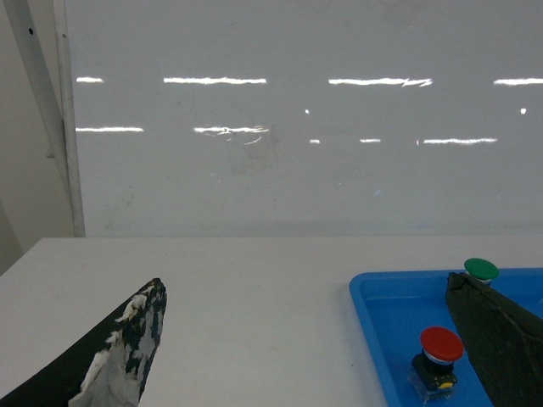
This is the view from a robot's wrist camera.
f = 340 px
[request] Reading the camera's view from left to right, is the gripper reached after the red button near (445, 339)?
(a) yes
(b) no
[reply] b
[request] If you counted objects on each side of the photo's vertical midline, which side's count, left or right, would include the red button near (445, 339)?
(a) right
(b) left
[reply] a
